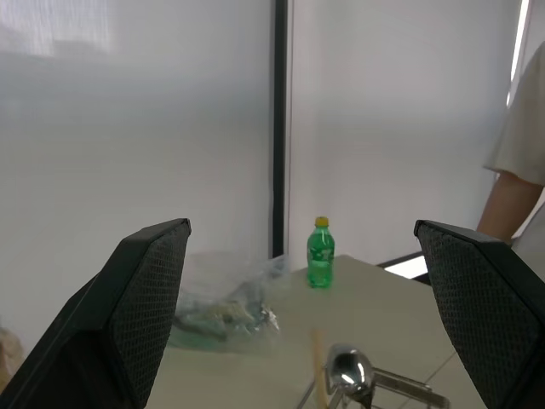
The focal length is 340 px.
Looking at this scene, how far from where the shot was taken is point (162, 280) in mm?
81

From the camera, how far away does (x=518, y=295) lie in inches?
2.48

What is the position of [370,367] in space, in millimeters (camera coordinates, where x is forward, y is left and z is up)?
(299, -87, -144)

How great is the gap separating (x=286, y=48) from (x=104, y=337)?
0.986 meters

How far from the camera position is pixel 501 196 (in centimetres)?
73.9

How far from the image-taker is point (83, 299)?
6.3 cm

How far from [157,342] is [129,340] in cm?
1.4

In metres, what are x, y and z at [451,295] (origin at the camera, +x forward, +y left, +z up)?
(0.085, -0.045, -0.023)

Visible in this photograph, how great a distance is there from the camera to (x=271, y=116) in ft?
3.175

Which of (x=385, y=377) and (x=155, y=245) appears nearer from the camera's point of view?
(x=155, y=245)

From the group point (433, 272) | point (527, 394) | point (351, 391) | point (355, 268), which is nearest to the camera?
point (527, 394)

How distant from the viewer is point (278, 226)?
41.08 inches

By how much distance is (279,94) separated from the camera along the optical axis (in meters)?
0.958

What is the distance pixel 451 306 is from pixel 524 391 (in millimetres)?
25

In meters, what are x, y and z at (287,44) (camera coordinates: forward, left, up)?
(0.927, -0.041, 0.441)

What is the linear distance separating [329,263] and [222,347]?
1.029ft

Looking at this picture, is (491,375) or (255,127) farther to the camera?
(255,127)

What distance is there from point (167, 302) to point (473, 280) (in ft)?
0.237

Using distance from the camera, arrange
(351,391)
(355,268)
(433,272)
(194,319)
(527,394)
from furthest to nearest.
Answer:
(355,268), (194,319), (351,391), (433,272), (527,394)

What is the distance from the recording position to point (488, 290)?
0.071 metres

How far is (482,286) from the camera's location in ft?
0.239

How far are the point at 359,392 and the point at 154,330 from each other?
0.263 meters

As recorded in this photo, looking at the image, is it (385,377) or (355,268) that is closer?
(385,377)
